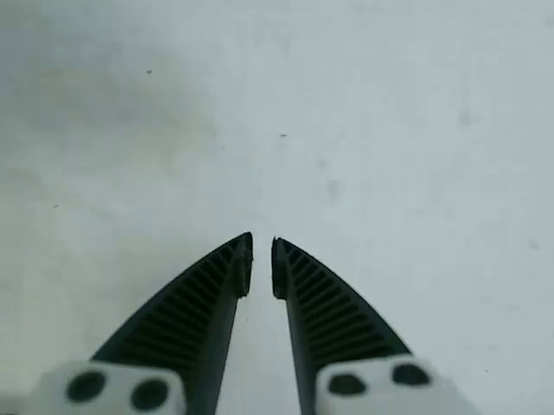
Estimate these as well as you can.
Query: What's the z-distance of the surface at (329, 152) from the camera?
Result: 0.198 m
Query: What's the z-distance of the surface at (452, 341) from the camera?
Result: 0.238 m
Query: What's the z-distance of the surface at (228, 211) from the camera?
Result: 0.208 m
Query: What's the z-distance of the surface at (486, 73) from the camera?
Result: 0.188 m
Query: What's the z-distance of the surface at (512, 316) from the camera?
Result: 0.232 m
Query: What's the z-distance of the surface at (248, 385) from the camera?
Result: 0.246 m
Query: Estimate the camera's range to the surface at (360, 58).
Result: 0.184 m
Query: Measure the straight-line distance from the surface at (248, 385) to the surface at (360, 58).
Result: 0.201 m
